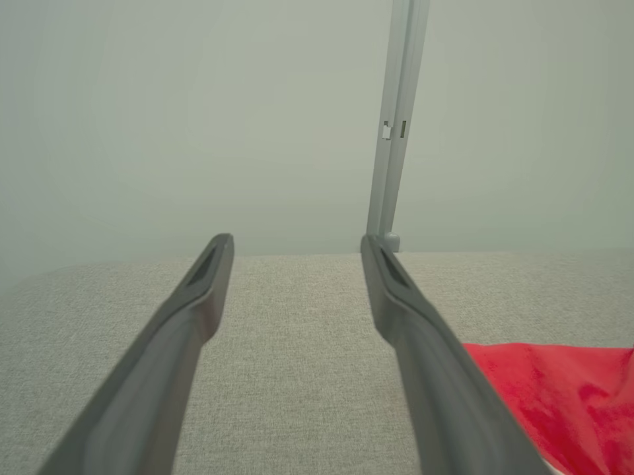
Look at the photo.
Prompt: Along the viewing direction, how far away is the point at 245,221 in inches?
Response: Roughly 28.1 inches from the viewpoint.

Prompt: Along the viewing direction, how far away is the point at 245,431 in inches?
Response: Roughly 8.4 inches from the viewpoint.

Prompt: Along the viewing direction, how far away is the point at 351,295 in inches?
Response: Roughly 13.7 inches from the viewpoint.

